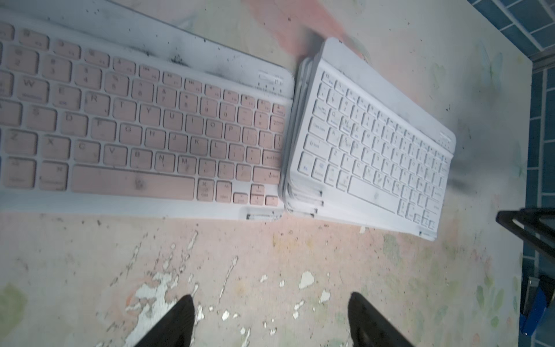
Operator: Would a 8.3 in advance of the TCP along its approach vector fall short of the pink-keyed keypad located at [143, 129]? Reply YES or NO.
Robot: NO.
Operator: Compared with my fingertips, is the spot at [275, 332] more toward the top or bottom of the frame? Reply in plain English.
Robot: The spot at [275, 332] is nearer the bottom of the frame than the fingertips.
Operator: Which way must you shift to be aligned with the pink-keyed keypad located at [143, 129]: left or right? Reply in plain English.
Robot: With the gripper as reference, the pink-keyed keypad located at [143, 129] sits to the left.
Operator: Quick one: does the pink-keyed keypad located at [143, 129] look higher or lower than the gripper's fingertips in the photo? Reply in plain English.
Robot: In the photo, the pink-keyed keypad located at [143, 129] appears higher than the gripper's fingertips.
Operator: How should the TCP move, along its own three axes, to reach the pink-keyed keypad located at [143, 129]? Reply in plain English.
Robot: In the end effector's own frame, reaching the pink-keyed keypad located at [143, 129] takes a move of 4.1 in left, 2.1 in up and 3.7 in forward.
